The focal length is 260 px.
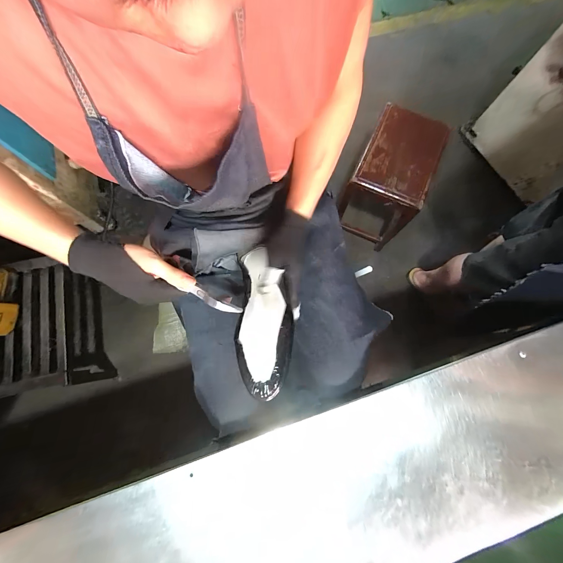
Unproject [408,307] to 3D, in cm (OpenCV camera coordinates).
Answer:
(53.2, 10.7, 107.1)

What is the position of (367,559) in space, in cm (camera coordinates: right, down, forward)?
(11.4, 36.7, 33.7)

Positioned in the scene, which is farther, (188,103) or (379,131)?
(379,131)

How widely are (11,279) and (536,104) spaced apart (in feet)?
6.619

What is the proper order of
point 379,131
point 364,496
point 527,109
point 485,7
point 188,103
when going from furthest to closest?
point 485,7, point 527,109, point 379,131, point 364,496, point 188,103

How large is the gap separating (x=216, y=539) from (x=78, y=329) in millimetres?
1069

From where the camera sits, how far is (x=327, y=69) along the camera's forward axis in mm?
272

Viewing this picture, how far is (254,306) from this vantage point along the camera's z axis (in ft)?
1.349

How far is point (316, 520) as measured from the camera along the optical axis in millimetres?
365

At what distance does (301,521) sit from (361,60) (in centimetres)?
65.6

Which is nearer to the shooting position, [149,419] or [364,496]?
[364,496]

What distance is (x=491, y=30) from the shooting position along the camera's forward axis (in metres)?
1.380

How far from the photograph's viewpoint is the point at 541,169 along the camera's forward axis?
38.58 inches

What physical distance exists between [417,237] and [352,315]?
93.4 centimetres

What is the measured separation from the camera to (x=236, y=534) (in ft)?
1.193

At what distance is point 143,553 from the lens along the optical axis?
1.148 ft

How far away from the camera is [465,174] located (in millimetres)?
1265

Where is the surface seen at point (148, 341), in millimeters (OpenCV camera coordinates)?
(-603, 271, 1161)

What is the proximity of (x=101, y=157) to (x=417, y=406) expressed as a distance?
52.0 cm

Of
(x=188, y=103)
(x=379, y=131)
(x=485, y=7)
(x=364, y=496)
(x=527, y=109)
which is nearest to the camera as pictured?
(x=188, y=103)

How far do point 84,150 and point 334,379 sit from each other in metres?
0.432

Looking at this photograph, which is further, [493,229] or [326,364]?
[493,229]

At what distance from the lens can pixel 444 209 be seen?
1.316m
